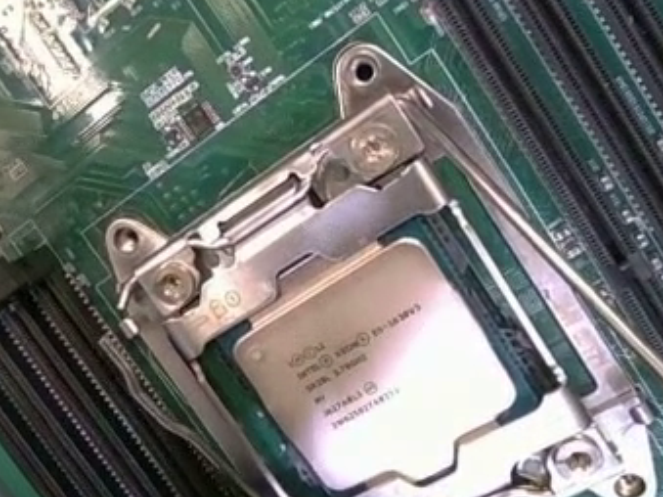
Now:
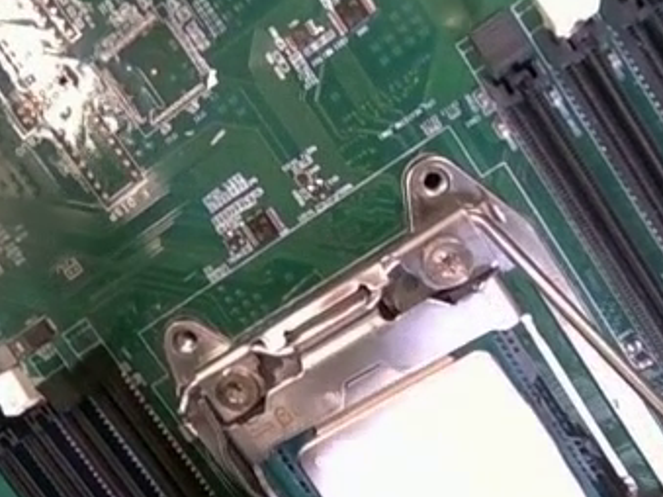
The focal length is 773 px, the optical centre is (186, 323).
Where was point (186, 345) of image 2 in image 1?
[128, 244]
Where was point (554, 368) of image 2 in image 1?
[483, 258]
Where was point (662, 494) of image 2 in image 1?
[593, 387]
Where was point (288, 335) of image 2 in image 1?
[222, 226]
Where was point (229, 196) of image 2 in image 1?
[166, 91]
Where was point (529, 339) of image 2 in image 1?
[458, 228]
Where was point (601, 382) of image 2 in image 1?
[531, 272]
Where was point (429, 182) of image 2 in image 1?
[360, 73]
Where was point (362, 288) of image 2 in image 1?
[292, 176]
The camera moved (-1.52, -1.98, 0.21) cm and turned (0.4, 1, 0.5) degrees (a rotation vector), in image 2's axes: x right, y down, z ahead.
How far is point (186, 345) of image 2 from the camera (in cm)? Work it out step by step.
Same point in image 1: (128, 244)
Lens distortion: small
With the camera's turn undone = (128, 244) rotated by (-0.4, -1, -0.5) degrees = (114, 250)
Disparity in y = 250 - 345 = -95 px
Pixels from centre = 250 - 323 = -73 px
Depth = (focal length × move down - pixels from centre × move ahead) / disparity = (773 × (-1.98) - (-73) × 0.21) / (-95) = (-1530.54 - (-15.33)) / (-95) = -1515.21 / (-95) = 15.9 cm
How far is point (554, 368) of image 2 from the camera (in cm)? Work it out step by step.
Same point in image 1: (483, 258)
Lens distortion: small
With the camera's turn undone = (483, 258) rotated by (-0.4, -1, -0.5) degrees = (467, 261)
Disparity in y = 261 - 368 = -107 px
Pixels from centre = 261 - 323 = -62 px
Depth = (focal length × move down - pixels from centre × move ahead) / disparity = (773 × (-1.98) - (-62) × 0.21) / (-107) = (-1530.54 - (-13.02)) / (-107) = -1517.52 / (-107) = 14.2 cm
